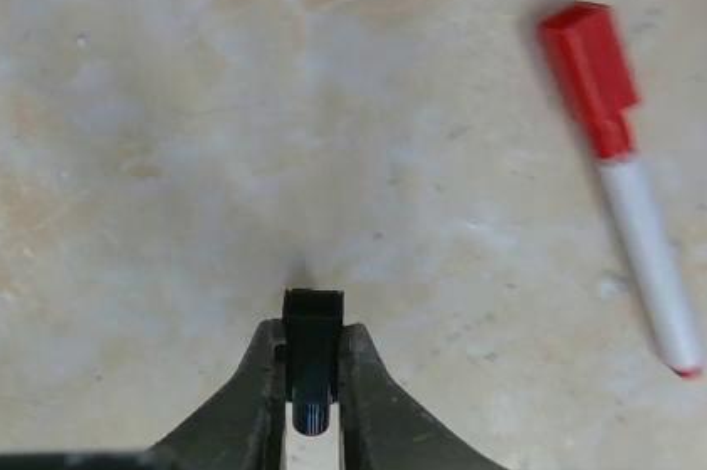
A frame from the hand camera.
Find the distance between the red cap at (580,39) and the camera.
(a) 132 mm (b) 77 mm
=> (a) 132 mm
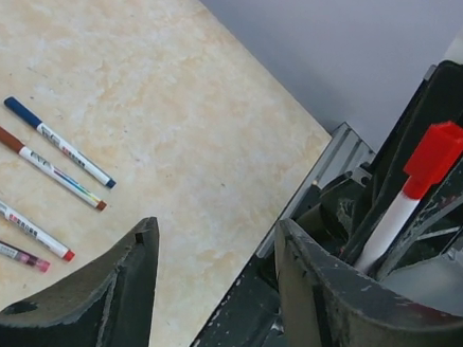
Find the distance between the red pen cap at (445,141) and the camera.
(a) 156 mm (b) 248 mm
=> (a) 156 mm
